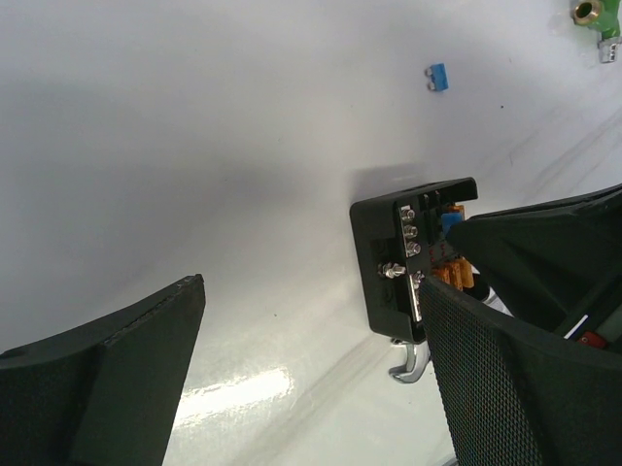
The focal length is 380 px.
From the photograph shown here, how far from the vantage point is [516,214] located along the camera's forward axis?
195mm

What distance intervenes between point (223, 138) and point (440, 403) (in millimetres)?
244

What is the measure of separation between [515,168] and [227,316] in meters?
0.305

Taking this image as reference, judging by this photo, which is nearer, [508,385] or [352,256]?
[508,385]

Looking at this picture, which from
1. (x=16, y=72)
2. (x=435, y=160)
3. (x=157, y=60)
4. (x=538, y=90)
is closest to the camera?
(x=16, y=72)

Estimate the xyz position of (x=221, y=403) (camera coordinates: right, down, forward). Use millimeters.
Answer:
(-43, 80, 180)

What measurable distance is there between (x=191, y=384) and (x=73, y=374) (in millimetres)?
109

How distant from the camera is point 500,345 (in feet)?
0.281

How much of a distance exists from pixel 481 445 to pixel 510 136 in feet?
1.062

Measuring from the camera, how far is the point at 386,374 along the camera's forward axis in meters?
0.247

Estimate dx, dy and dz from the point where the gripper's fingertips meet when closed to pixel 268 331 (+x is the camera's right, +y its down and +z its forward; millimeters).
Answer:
(-16, 32, 46)

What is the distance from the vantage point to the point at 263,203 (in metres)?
0.194

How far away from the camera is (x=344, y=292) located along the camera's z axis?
0.741 ft

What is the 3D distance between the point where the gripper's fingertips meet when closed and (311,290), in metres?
0.064

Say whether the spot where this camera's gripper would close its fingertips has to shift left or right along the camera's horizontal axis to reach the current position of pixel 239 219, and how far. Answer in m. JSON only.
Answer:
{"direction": "left", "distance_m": 0.029}

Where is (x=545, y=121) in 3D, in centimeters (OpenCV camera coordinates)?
(24.5, -11.8, 39.4)

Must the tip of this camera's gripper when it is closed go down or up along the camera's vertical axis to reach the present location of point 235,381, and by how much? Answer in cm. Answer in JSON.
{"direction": "down", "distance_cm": 5.3}

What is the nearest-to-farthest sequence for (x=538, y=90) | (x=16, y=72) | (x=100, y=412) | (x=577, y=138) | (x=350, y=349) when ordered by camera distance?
(x=100, y=412) → (x=16, y=72) → (x=350, y=349) → (x=538, y=90) → (x=577, y=138)

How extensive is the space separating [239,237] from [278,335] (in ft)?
0.183

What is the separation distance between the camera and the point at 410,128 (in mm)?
263

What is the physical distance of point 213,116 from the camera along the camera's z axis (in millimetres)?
178

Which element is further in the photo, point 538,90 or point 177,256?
point 538,90

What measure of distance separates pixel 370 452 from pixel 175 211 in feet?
0.628

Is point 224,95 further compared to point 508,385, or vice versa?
point 224,95

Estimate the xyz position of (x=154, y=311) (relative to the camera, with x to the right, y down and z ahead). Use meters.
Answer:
(-0.044, 0.022, 0.107)

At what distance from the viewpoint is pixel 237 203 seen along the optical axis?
18.5 centimetres

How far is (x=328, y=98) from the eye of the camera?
0.219 m
